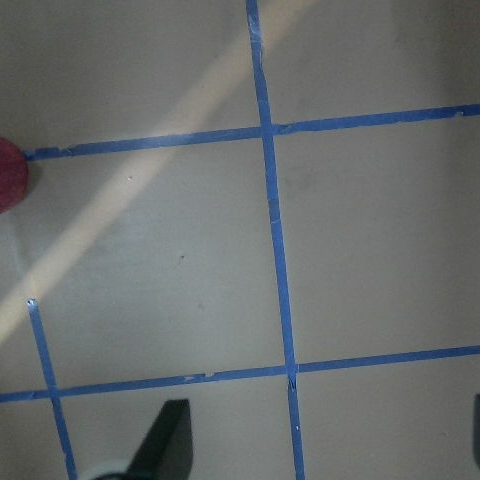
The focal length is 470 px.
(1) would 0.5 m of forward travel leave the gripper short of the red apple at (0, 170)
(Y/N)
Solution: N
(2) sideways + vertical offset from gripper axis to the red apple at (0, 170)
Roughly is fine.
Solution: left 0.25 m, up 0.09 m
